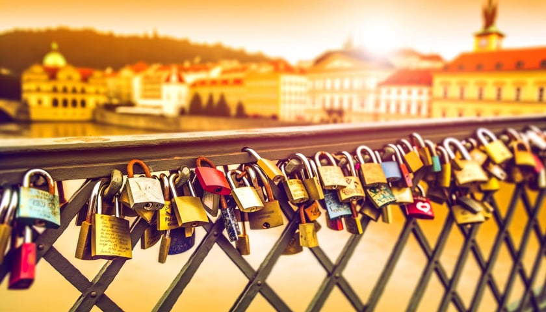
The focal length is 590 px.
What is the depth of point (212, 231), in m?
0.677
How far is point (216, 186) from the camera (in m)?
0.617
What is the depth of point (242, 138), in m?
0.680
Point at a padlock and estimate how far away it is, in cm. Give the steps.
Position in the image: (88, 224)
Edges: (80, 259), (99, 180)
Apparent size = sqrt((99 - 80)^2 + (259 - 180)^2) = 81 px
True size: about 7.8 cm
Distance = focal length * true size / apparent size = 590 * 7.8 / 81 = 56.8 cm
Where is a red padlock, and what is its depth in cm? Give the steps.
Position in the image: (23, 261)
Edges: (20, 288), (27, 225)
Apparent size = sqrt((27 - 20)^2 + (288 - 225)^2) = 63 px
True size: about 5.6 cm
Distance = focal length * true size / apparent size = 590 * 5.6 / 63 = 52.4 cm
